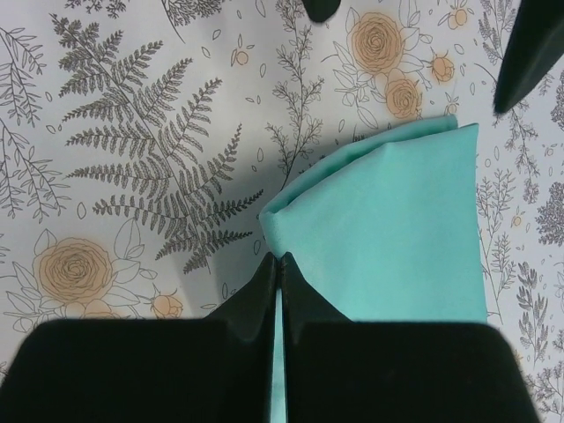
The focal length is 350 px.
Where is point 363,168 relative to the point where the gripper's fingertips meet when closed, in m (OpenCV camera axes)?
(0.048, -0.046, 0.051)

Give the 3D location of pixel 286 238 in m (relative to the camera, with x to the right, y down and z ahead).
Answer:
(0.002, 0.010, 0.146)

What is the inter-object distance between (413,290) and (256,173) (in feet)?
0.462

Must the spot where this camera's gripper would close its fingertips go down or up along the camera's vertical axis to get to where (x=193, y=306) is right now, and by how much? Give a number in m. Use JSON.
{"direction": "down", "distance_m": 0.039}

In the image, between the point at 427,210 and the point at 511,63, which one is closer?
the point at 511,63

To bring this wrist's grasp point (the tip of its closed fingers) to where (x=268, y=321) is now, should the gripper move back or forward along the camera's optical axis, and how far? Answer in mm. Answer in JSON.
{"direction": "back", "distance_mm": 71}

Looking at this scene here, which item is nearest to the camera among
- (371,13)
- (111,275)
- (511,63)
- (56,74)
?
(511,63)

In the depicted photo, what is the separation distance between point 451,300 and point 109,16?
0.293 m

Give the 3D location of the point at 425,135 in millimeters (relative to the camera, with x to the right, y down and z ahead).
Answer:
(98, -55, 236)

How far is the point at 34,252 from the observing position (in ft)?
0.627

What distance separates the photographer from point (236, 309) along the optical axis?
0.086 m

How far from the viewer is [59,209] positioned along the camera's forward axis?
191 millimetres

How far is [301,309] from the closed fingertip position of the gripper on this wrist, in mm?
64

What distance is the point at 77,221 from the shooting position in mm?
195

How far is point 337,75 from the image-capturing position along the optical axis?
0.225 metres

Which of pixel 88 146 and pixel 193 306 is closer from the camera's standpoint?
pixel 88 146

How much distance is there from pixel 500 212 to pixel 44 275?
0.330 metres

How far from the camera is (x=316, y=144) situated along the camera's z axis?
0.229 m

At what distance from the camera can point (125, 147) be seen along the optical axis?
19.6 centimetres

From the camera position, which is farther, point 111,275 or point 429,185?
point 429,185

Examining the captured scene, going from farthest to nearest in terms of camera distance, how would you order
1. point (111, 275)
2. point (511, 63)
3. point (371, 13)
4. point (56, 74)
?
1. point (371, 13)
2. point (111, 275)
3. point (56, 74)
4. point (511, 63)

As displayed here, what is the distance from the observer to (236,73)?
0.207 metres

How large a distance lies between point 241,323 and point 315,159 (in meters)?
0.169

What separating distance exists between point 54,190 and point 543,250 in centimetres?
38.0

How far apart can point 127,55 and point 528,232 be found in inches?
13.12

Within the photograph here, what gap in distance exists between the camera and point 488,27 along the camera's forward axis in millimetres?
253

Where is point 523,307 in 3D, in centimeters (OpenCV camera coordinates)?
(21.8, 8.3, 30.9)
